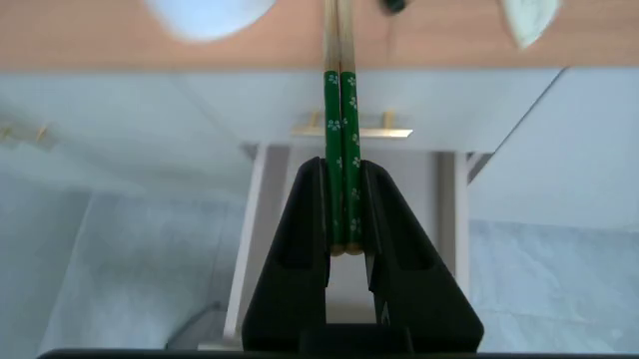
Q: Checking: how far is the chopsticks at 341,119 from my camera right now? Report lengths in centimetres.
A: Approximately 13.0 cm.
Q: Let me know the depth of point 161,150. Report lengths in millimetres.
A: Approximately 612 mm.
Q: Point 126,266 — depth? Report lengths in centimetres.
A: Approximately 110.2 cm.
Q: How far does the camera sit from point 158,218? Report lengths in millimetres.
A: Approximately 1124 mm.
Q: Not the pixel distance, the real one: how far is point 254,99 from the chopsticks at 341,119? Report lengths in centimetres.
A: Approximately 29.1 cm.
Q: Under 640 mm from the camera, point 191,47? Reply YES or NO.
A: YES.
